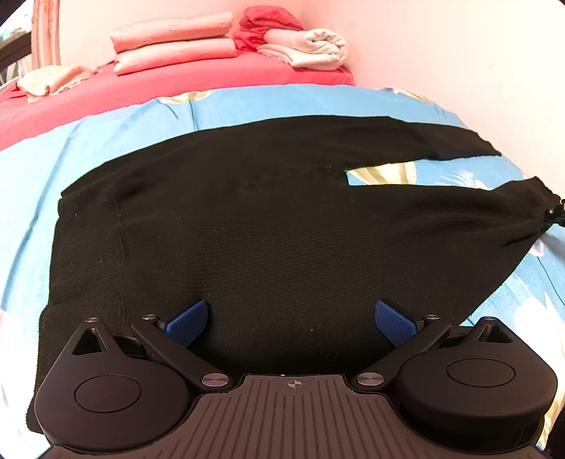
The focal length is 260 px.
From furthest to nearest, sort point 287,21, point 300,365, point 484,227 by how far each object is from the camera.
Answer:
1. point 287,21
2. point 484,227
3. point 300,365

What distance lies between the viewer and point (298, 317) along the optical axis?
0.138 meters

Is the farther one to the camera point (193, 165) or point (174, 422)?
point (193, 165)

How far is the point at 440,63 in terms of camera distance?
2.024ft

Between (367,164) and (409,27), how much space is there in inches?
33.43

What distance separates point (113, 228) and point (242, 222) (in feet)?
0.355

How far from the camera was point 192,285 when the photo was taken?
5.91 inches

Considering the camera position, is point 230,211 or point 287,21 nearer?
point 230,211

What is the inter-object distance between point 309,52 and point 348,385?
1085mm

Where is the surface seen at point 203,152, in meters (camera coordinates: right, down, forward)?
(-0.090, -0.089, 0.249)

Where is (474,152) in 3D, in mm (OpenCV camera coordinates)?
(351, -168, 401)

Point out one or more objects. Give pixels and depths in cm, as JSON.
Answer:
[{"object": "blue floral sheet", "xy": [106, 148], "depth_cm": 28.0}, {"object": "red bedspread", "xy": [176, 84], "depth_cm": 70.8}]

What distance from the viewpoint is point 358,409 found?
5.1 cm

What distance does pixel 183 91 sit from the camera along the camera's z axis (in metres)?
0.733

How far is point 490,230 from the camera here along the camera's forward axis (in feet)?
0.707

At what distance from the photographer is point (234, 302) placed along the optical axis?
143mm

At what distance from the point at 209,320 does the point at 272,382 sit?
0.085 meters

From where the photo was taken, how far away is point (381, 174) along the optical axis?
0.279m
